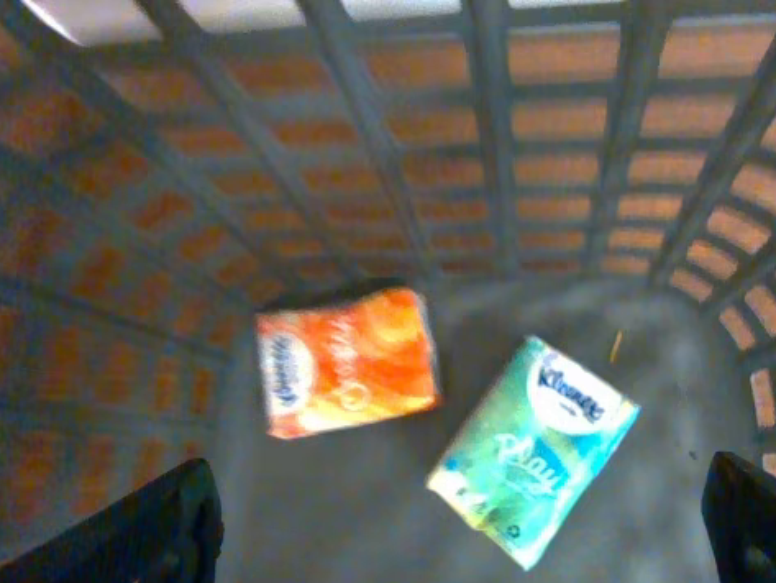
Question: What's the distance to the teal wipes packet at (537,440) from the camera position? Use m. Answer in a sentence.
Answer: From the viewpoint of this photo, the teal wipes packet at (537,440) is 0.204 m away.

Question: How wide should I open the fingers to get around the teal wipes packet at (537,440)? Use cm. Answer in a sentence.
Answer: Width-wise, the teal wipes packet at (537,440) comes in at 5.0 cm.

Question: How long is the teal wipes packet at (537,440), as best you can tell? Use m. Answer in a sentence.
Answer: The estimate for the length of the teal wipes packet at (537,440) is 0.074 m.

